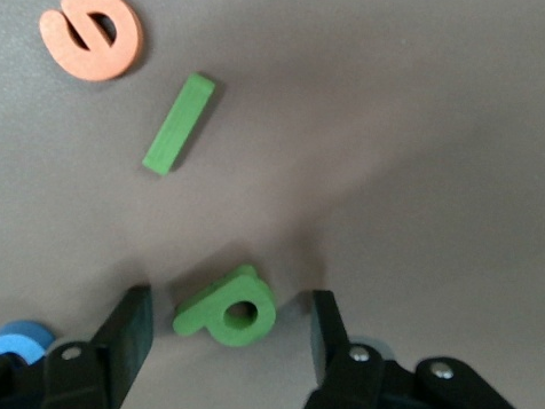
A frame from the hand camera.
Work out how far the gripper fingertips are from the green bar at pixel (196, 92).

8.4 centimetres

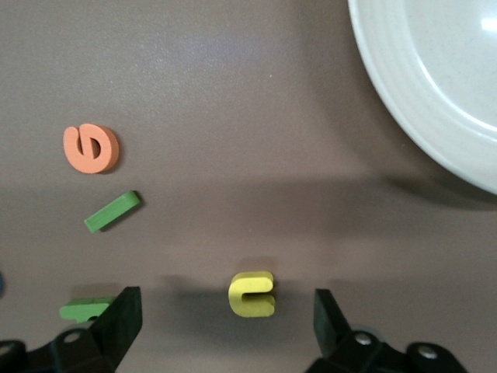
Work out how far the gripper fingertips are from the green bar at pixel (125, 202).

7.6 centimetres

